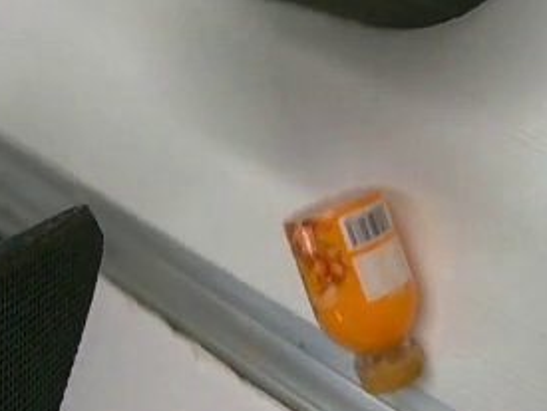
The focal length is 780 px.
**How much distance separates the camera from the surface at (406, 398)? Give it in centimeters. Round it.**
Approx. 50 centimeters.

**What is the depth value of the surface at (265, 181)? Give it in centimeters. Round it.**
Approx. 55 centimeters.

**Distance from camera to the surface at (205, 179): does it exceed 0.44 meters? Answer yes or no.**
Yes.

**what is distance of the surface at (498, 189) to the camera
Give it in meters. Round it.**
Approx. 0.47 meters.

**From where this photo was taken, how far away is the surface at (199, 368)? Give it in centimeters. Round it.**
Approx. 58 centimeters.

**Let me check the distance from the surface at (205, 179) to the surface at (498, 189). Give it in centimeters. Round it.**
Approx. 22 centimeters.

